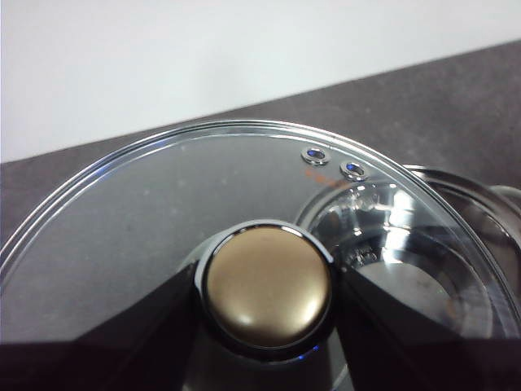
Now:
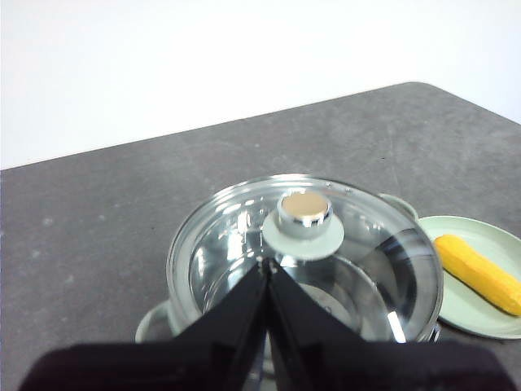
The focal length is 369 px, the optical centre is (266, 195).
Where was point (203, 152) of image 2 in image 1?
[313, 118]
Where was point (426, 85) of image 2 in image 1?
out of view
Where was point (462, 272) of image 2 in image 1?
out of view
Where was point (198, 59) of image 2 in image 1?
[313, 20]
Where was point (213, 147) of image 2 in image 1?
[323, 111]
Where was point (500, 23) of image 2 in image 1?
out of view
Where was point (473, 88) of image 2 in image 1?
out of view
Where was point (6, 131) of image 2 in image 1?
[145, 97]
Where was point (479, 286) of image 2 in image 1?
out of view
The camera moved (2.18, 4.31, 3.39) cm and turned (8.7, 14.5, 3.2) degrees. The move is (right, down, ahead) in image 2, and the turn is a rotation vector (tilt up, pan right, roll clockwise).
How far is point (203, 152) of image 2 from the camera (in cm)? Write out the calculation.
In image 1: (313, 118)
Lens distortion: small
Without the rotation = (313, 118) rotated by (-8.7, -14.5, -3.2) degrees = (216, 175)
Shift in y = 175 - 152 = 23 px
Pixels from centre = 175 - 195 = -20 px
Depth = (focal length · move down - pixels from centre · move ahead) / shift = (369 · 4.31 - (-20) · 3.39) / 23 = (1590.39 - (-67.8)) / 23 = 1658.19 / 23 = 72.1 cm
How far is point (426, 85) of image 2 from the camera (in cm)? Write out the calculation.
In image 1: out of view, so can't triangulate
Estimated depth ≈ 99.0 cm
